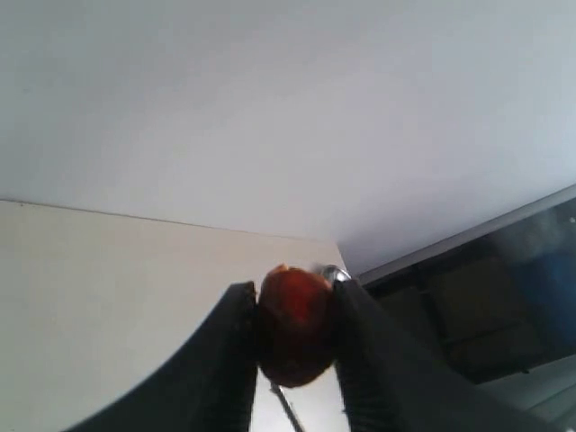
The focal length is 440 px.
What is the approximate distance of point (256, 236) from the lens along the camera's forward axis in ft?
2.154

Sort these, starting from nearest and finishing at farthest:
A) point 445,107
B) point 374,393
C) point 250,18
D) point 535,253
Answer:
1. point 374,393
2. point 250,18
3. point 445,107
4. point 535,253

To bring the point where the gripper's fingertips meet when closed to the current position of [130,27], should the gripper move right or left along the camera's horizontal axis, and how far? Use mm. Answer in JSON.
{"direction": "left", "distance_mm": 87}

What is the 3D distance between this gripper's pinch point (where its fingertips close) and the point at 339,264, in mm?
774

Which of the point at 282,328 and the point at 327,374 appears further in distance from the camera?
the point at 327,374

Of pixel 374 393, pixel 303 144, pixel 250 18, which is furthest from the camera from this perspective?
pixel 303 144

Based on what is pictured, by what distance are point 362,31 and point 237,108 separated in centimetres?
11.1

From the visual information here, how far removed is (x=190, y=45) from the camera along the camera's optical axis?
272 millimetres

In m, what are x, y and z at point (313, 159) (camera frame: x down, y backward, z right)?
(-0.040, -0.497, 0.030)

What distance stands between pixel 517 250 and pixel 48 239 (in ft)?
11.186

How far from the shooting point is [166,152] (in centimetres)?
37.6

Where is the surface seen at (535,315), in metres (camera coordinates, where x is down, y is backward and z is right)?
(0.819, -3.053, 1.693)

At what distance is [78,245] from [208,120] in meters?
0.164

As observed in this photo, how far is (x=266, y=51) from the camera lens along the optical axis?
11.89 inches

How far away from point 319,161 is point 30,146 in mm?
294

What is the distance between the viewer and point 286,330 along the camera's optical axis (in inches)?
4.11

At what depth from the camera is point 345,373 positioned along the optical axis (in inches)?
4.06

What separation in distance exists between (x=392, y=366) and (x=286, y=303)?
0.036 m

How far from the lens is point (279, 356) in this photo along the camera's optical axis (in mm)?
105

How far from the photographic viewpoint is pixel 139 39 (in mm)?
254

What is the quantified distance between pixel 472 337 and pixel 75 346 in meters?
3.377

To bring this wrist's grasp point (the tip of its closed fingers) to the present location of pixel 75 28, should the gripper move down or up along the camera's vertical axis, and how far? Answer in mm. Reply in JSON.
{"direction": "up", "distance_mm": 119}

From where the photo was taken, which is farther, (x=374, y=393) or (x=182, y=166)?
(x=182, y=166)

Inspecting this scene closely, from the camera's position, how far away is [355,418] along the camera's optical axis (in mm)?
93

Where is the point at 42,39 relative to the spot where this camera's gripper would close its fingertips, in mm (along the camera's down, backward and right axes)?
(-113, -113, -129)

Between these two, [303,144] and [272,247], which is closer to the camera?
[303,144]

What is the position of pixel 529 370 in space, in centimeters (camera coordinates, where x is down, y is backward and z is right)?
(76.0, -194.5, 105.5)
